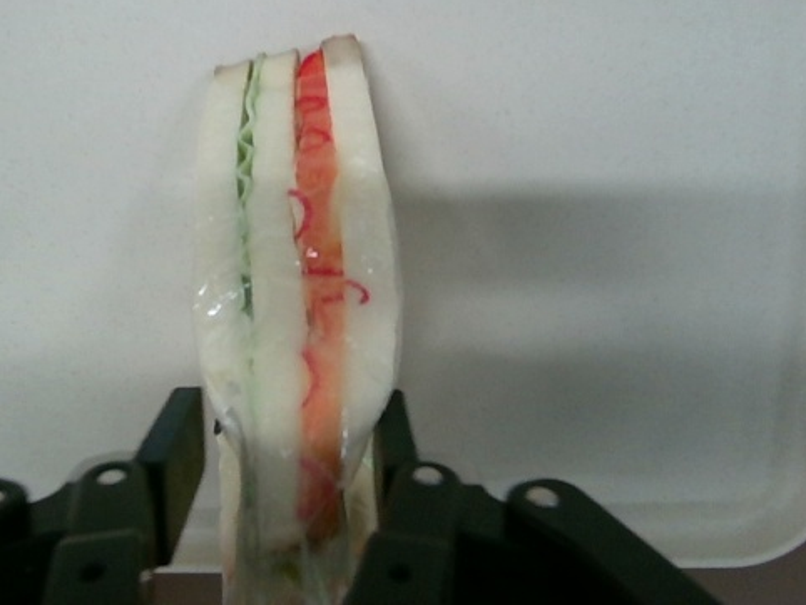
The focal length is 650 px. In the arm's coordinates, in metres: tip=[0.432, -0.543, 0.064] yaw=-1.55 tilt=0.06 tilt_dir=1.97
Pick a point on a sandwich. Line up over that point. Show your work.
Sandwich: pixel (298, 321)
Going straight down, the gripper lands at: (290, 420)
Error right in the image ~ 0.004 m
Error up in the image ~ 0.032 m
Image right, in the arm's axes = (cos(yaw), sin(yaw)) = (cos(-1.55), sin(-1.55)) = (0.021, -1.000)
Image up, in the arm's axes = (-sin(yaw), cos(yaw)) = (1.000, 0.021)
Move = error right * image right + error up * image up = 0.004 * (0.021, -1.000) + 0.032 * (1.000, 0.021) = (0.032, -0.003) m
Goal = tip + move = (0.432, -0.543) + (0.032, -0.003) = (0.464, -0.546) m
Length of the move = sqrt(0.032**2 + (-0.003)**2) = 0.032 m
Lined up to begin with (within 0.02 m)? 0.032 >= 0.02, so no
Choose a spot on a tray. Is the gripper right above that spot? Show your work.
Tray: pixel (634, 54)
Going straight down, the gripper lands at: (290, 420)
Error right in the image ~ 0.101 m
Error up in the image ~ 0.092 m
Image right, in the arm's axes = (cos(yaw), sin(yaw)) = (cos(-1.55), sin(-1.55)) = (0.021, -1.000)
Image up, in the arm's axes = (-sin(yaw), cos(yaw)) = (1.000, 0.021)
Move = error right * image right + error up * image up = 0.101 * (0.021, -1.000) + 0.092 * (1.000, 0.021) = (0.094, -0.099) m
Goal = tip + move = (0.432, -0.543) + (0.094, -0.099) = (0.526, -0.642) m
Length of the move = sqrt(0.094**2 + (-0.099)**2) = 0.137 m
Lined up (within 0.02 m)? 0.137 >= 0.02, so no
